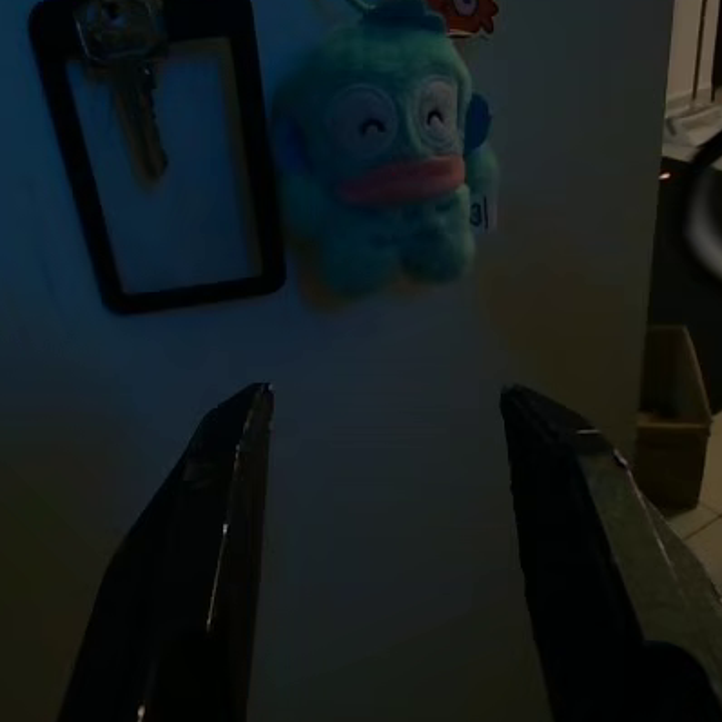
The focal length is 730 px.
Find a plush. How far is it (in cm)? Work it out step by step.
Pixel: (383, 156)
Edge pixels: (362, 16), (404, 272)
Apparent span = sqrt((404 - 362)^2 + (272 - 16)^2) = 259 px
True span: about 8.9 cm
Distance = focal length * true span / apparent span = 730 * 8.9 / 259 = 25.1 cm
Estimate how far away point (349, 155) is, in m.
0.240
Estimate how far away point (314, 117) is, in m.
0.236
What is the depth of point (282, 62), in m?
0.246
